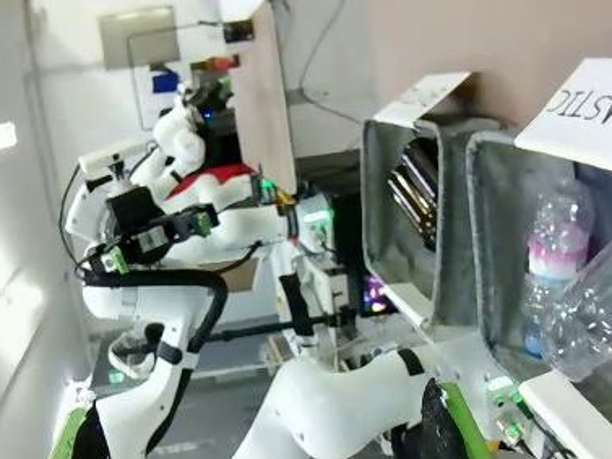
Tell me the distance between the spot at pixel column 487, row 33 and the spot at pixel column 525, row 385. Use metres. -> About 0.350 m
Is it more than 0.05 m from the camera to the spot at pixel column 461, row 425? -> Yes
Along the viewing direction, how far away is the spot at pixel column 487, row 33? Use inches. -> About 22.7 in
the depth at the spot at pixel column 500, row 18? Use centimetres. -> About 53.9 cm
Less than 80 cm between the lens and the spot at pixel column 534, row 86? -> Yes
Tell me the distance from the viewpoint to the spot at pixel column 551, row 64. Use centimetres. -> About 46.9 cm
